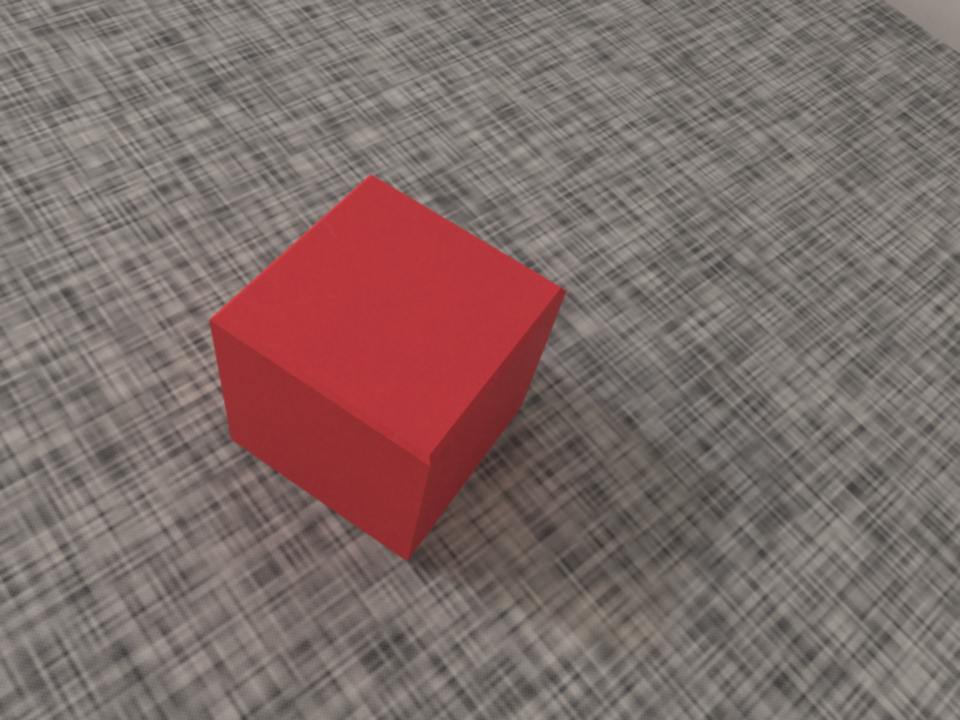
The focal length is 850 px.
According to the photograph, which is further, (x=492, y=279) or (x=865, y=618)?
(x=865, y=618)

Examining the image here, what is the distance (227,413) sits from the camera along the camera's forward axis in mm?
218

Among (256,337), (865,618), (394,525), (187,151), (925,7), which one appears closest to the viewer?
(256,337)

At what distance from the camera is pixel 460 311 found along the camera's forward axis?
0.194 m

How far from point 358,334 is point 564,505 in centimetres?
8.4

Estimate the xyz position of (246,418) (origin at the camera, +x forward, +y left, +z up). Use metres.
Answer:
(0.212, 0.058, -0.015)

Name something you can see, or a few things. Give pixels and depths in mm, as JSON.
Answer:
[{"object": "cube", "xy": [382, 359], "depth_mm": 184}]

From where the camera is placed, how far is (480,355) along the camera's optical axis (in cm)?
18.8

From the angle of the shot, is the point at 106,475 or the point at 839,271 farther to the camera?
the point at 839,271

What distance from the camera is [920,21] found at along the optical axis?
0.421 m

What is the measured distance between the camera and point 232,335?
18.3 cm

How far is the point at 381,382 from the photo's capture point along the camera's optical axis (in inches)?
7.11

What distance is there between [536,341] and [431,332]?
0.030m

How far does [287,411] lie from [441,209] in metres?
0.118

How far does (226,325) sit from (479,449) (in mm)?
74

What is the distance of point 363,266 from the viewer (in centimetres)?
19.7

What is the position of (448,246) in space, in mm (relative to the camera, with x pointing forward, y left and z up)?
(204, 8, 27)

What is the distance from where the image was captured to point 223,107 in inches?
11.81
